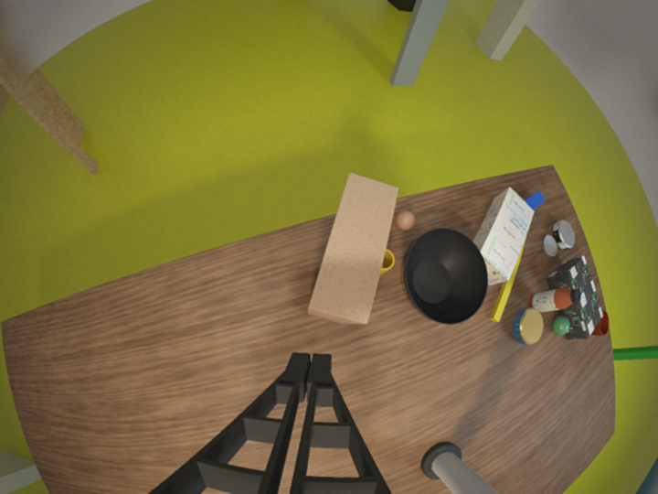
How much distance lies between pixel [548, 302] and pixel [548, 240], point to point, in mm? roughly 221 millimetres
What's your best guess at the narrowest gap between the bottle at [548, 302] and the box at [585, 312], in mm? roughly 55 millimetres
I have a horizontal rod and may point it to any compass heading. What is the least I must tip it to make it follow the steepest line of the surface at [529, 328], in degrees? roughly 0 deg
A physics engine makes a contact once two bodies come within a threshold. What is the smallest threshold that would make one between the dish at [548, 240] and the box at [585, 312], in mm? roughly 37 millimetres
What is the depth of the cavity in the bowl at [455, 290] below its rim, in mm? roughly 71 millimetres
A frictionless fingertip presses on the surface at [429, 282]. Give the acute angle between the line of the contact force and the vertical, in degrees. roughly 0 deg
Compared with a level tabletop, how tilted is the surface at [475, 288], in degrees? roughly 64 deg
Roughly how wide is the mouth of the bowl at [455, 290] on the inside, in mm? roughly 172 millimetres
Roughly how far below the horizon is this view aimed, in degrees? roughly 73 deg
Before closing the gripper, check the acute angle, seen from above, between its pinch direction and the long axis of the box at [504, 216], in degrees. roughly 52 deg
